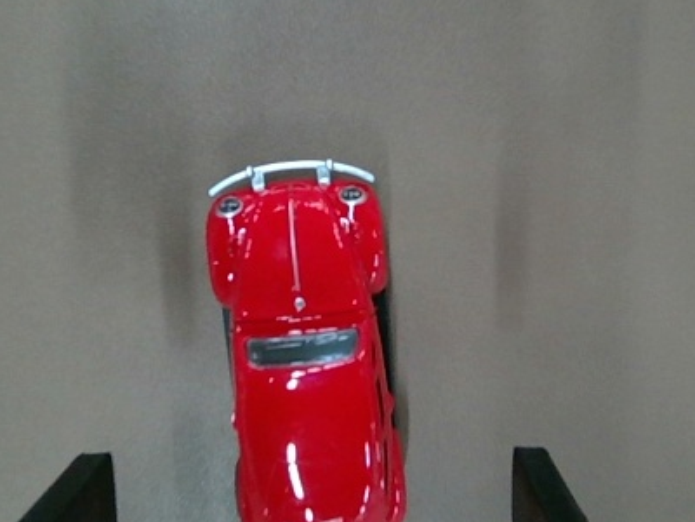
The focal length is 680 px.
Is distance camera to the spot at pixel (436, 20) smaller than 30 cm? yes
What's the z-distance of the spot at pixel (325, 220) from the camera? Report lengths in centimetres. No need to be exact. 17 cm
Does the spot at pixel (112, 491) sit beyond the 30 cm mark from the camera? no
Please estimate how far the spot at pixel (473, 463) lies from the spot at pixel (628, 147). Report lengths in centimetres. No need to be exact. 10 cm
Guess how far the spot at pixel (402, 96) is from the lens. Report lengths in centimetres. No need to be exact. 18 cm
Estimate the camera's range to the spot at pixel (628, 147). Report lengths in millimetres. 187 mm
